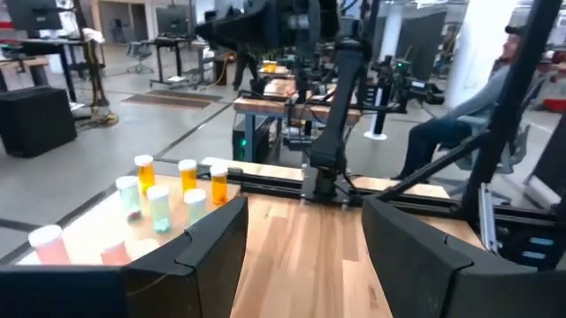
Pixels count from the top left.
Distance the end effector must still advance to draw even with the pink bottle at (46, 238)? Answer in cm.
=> Something like 14.4 cm.
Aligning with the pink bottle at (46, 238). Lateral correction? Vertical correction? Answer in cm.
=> About 25.0 cm left and 11.5 cm down.
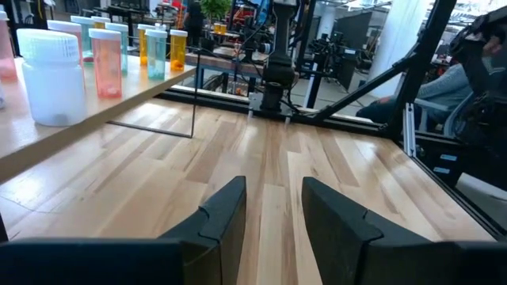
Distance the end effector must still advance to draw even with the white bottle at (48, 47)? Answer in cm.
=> Something like 7.7 cm.
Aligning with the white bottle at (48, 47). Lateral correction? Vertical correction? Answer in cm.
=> About 14.3 cm left and 5.9 cm up.
